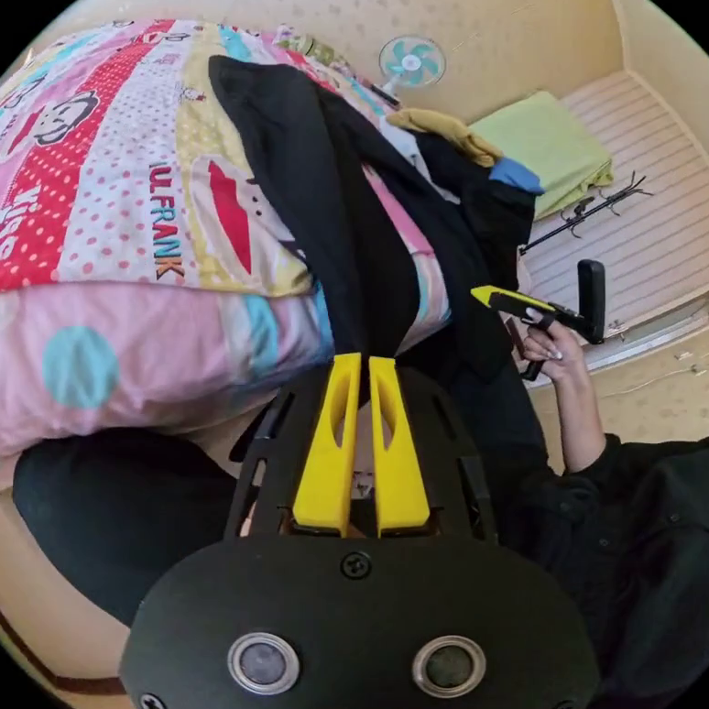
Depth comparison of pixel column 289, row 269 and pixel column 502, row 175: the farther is pixel column 502, row 175.
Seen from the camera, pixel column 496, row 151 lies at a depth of 62.5 centimetres.
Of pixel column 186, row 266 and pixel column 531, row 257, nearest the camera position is pixel column 186, row 266.
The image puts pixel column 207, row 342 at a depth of 22.9 centimetres.
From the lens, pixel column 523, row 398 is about 49.8 centimetres away.
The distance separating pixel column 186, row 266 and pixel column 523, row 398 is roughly 63.8 centimetres.
